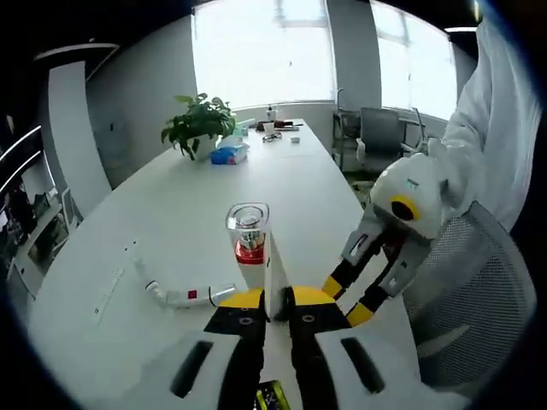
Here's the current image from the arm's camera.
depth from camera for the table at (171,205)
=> The depth is 0.513m.
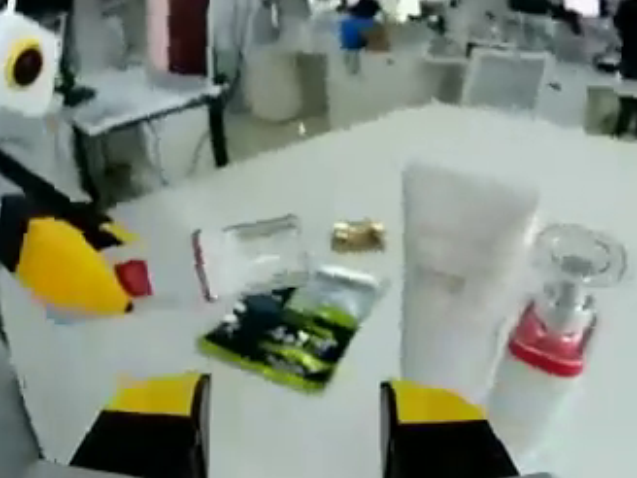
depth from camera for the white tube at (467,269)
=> The depth is 0.160m.
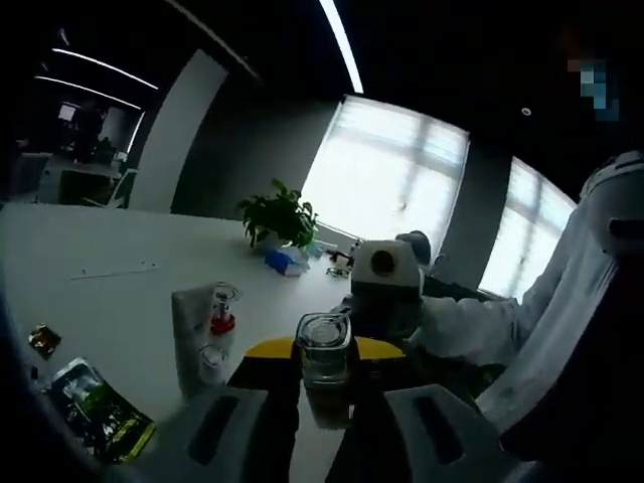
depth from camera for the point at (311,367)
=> The depth is 0.099m.
